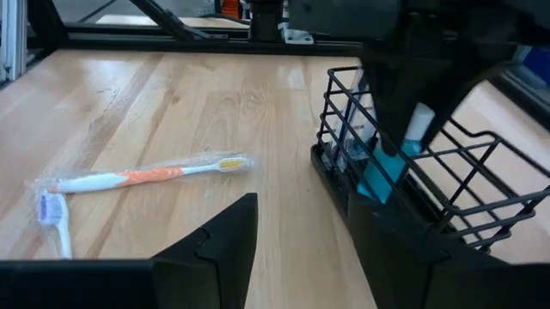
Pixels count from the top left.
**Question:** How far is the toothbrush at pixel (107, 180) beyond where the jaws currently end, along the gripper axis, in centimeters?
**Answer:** About 13 centimetres

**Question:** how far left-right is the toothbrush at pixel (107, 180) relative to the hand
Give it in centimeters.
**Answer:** Left: 17 centimetres

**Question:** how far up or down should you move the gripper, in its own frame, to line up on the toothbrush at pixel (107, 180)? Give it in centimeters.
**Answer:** Down: 6 centimetres

